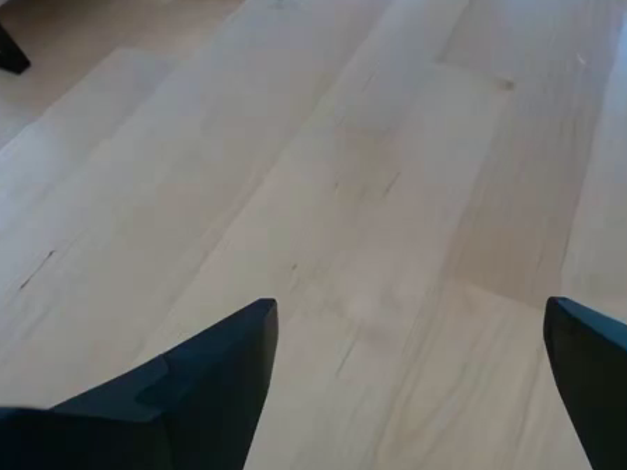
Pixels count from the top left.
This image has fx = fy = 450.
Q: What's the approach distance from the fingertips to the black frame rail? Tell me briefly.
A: 18.2 centimeters in the pointing direction.
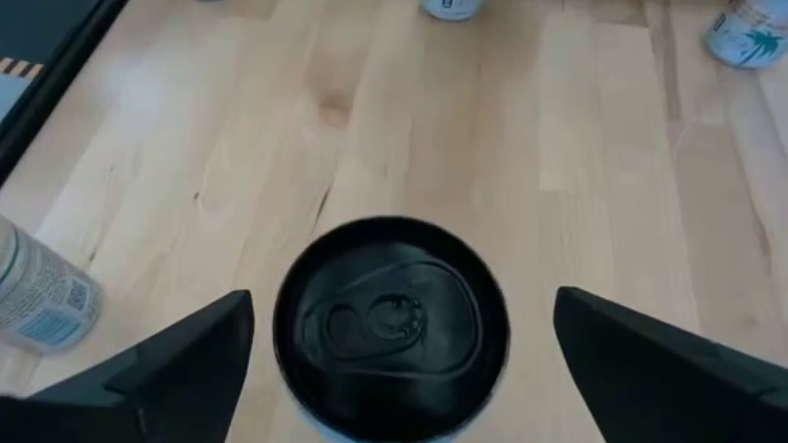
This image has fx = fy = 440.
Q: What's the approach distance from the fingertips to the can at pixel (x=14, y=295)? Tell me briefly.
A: 8.2 centimeters in the pointing direction.
